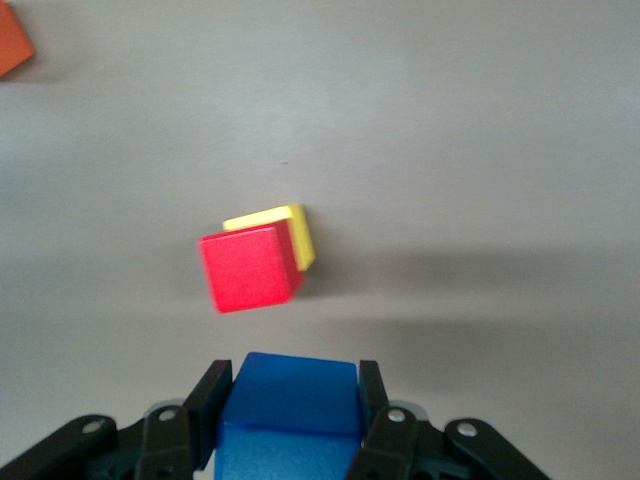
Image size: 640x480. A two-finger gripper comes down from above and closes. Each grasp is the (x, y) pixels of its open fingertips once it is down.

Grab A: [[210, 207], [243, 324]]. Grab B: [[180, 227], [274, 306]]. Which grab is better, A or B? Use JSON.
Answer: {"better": "A", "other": "slips"}

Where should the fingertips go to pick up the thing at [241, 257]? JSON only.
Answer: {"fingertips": [[221, 207], [289, 314]]}

